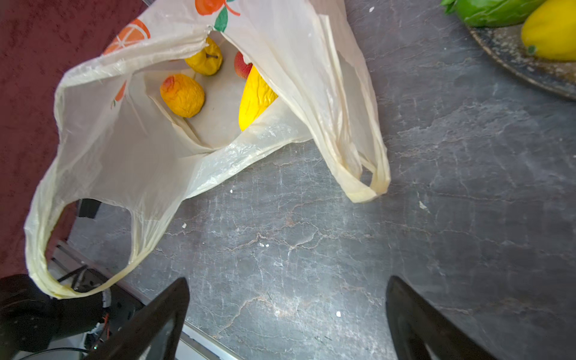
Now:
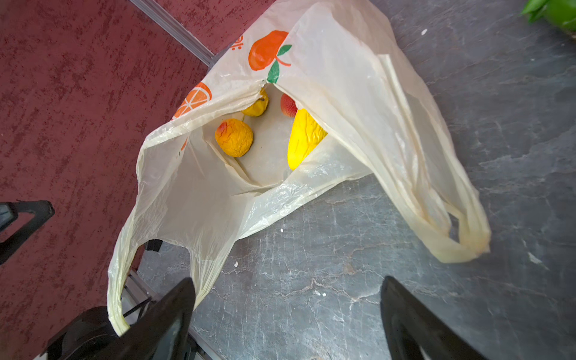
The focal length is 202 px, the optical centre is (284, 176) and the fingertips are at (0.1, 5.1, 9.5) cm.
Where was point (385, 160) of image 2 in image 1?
[317, 115]
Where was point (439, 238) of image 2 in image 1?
[352, 181]
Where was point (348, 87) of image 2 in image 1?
[292, 44]
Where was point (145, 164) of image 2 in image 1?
[67, 109]
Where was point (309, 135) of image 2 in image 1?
[260, 98]
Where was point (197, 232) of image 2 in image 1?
[140, 193]
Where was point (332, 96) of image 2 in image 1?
[277, 51]
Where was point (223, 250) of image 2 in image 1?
[169, 210]
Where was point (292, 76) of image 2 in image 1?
[241, 27]
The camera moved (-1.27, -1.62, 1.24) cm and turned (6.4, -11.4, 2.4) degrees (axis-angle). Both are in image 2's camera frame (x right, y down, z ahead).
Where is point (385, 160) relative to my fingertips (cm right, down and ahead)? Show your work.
In image 1: (317, 115)
Lens distortion: small
With the camera's turn undone = (317, 115) rotated by (-6.4, 11.4, -2.4) degrees = (356, 134)
Parallax in x = 356 - 385 = -29 px
Pixels from centre = 356 - 284 = 72 px
Depth = (focal length × move right - pixels from centre × move ahead) / parallax = (202 × (-1.27) - 72 × 1.24) / (-29) = (-256.54 - 89.28) / (-29) = -345.82 / (-29) = 11.9 cm
Right of the camera ≈ 6.0 cm
Down from the camera ≈ -0.8 cm
From the fingertips = (right, down, depth) - fingertips = (6.0, -0.8, 11.9) - (0.1, 5.1, 9.5) = (5.9, -5.9, 2.4) cm
Would the fingertips close on that exact spot? no
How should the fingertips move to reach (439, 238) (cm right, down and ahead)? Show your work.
In image 1: (352, 181)
Lens distortion: small
With the camera's turn undone = (352, 181) rotated by (-6.4, 11.4, -2.4) degrees = (402, 201)
Parallax in x = 402 - 439 = -37 px
Pixels from centre = 402 - 284 = 118 px
Depth = (focal length × move right - pixels from centre × move ahead) / parallax = (202 × (-1.27) - 118 × 1.24) / (-37) = (-256.54 - 146.32) / (-37) = -402.86 / (-37) = 10.9 cm
Right of the camera ≈ 8.4 cm
Down from the camera ≈ 3.1 cm
From the fingertips = (right, down, depth) - fingertips = (8.4, 3.1, 10.9) - (0.1, 5.1, 9.5) = (8.3, -2.0, 1.4) cm
Would the fingertips close on that exact spot? no
